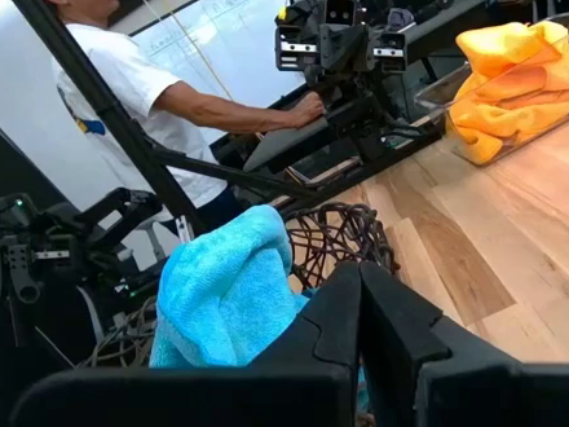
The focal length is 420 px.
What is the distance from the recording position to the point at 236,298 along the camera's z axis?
30.0 centimetres

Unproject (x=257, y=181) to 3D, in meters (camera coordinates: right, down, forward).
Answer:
(-0.046, -0.058, 0.785)

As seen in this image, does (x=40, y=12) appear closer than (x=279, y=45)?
No

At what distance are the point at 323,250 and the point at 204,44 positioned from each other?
2953 mm

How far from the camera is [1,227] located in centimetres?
73.8

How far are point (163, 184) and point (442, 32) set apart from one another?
29.71 inches

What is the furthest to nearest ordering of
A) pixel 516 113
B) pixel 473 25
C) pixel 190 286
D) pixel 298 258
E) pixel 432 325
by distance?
1. pixel 473 25
2. pixel 516 113
3. pixel 298 258
4. pixel 190 286
5. pixel 432 325

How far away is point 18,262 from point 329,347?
76.1 cm

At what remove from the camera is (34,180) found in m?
2.79

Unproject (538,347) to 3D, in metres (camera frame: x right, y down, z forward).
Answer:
(0.172, 0.091, 0.270)

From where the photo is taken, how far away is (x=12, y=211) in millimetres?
762

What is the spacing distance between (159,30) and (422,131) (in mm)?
2717

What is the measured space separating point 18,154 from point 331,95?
278.6cm

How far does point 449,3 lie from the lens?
3.672 feet

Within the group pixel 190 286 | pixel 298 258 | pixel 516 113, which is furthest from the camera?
pixel 516 113

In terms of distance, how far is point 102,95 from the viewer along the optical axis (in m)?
0.73

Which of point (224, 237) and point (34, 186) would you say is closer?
point (224, 237)

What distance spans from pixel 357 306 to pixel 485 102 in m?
0.53

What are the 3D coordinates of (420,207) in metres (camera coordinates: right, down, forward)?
(0.180, -0.008, 0.539)

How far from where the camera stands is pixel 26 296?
0.69 m

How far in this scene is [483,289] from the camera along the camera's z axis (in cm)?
34.8

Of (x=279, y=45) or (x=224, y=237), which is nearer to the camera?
(x=224, y=237)

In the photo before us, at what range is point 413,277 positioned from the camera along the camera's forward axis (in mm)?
421
